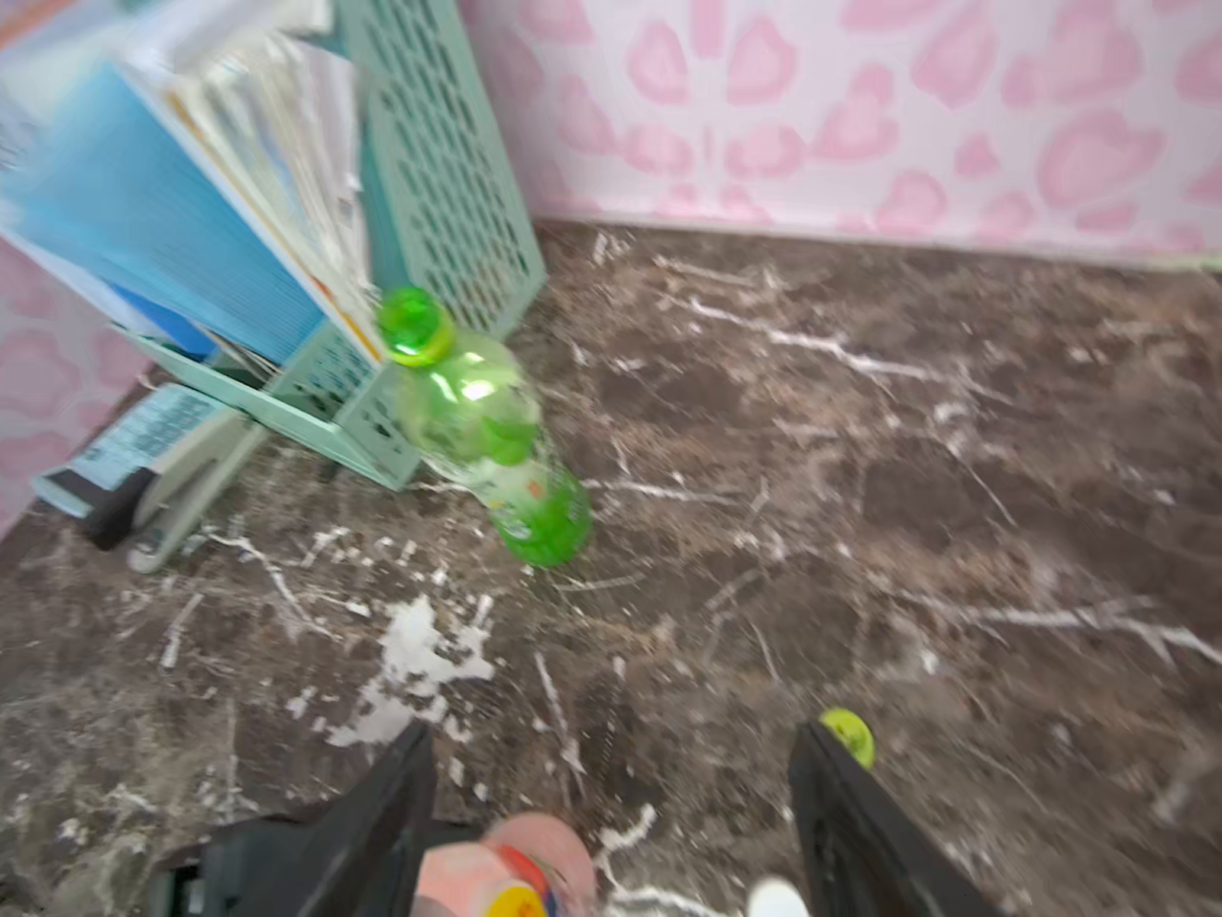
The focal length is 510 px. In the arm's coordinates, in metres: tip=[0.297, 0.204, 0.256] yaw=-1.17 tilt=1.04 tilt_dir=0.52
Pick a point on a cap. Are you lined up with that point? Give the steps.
Cap: at (418, 329)
Spot straight below the gripper: (694, 790)
Offset right in the image ≈ -0.091 m
Offset up in the image ≈ 0.150 m
Image right, in the arm's axes = (cos(yaw), sin(yaw)) = (cos(-1.17), sin(-1.17)) = (0.390, -0.921)
Image up, in the arm's axes = (-sin(yaw), cos(yaw)) = (0.921, 0.390)
Move = offset right * image right + offset up * image up = -0.091 * (0.390, -0.921) + 0.150 * (0.921, 0.390) = (0.103, 0.142) m
Target = tip + move = (0.297, 0.204) + (0.103, 0.142) = (0.400, 0.346) m
Distance to move = sqrt(0.103^2 + 0.142^2) = 0.175 m
Lined up (within 0.02 m)? 0.175 >= 0.02, so no
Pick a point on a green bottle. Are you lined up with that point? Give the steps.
Green bottle: at (464, 399)
Spot straight below the gripper: (694, 790)
Offset right in the image ≈ -0.083 m
Offset up in the image ≈ 0.140 m
Image right, in the arm's axes = (cos(yaw), sin(yaw)) = (cos(-1.17), sin(-1.17)) = (0.390, -0.921)
Image up, in the arm's axes = (-sin(yaw), cos(yaw)) = (0.921, 0.390)
Move = offset right * image right + offset up * image up = -0.083 * (0.390, -0.921) + 0.140 * (0.921, 0.390) = (0.097, 0.131) m
Target = tip + move = (0.297, 0.204) + (0.097, 0.131) = (0.394, 0.335) m
Distance to move = sqrt(0.097^2 + 0.131^2) = 0.163 m
Lined up (within 0.02 m)? 0.163 >= 0.02, so no
